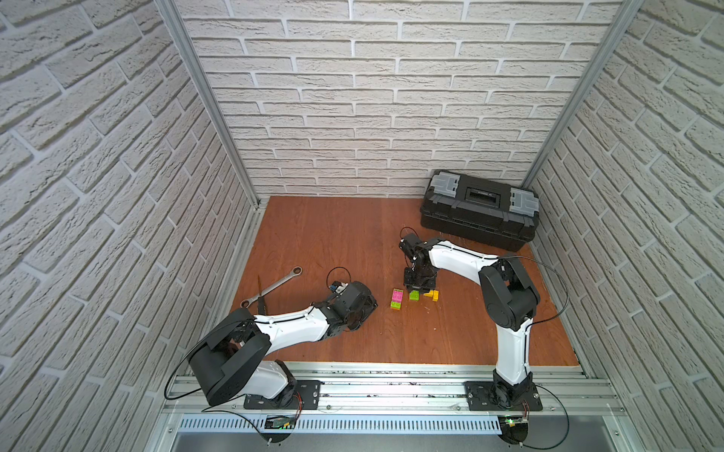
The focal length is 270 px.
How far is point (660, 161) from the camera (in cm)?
63.4
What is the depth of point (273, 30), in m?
0.760
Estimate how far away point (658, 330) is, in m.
0.642
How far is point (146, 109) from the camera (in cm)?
65.4
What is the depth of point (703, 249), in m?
0.552
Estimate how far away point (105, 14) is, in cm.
55.3
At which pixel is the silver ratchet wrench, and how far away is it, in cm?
(296, 272), 99.2 cm
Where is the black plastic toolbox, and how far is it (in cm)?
(493, 213), 96.6 cm
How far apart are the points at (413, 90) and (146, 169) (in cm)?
77.9
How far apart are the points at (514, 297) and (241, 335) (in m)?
0.521
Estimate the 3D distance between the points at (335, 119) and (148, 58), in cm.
51.4
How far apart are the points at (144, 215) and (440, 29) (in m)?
0.906
